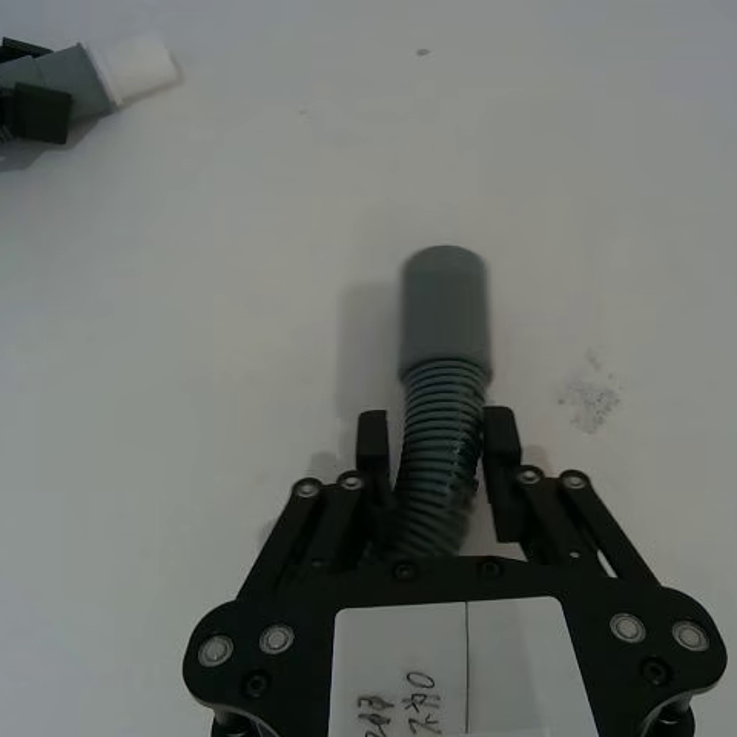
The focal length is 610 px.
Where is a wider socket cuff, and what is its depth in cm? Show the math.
Location: (444, 309)
Edges: (401, 310), (489, 310)
Size in pixels = 489 - 401 = 88 px
True size ~ 2.6 cm
Distance = focal length * true size / size in pixels = 610 * 2.6 / 88 = 18.0 cm
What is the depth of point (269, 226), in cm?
19.9
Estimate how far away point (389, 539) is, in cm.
15.7
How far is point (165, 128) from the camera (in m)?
0.217
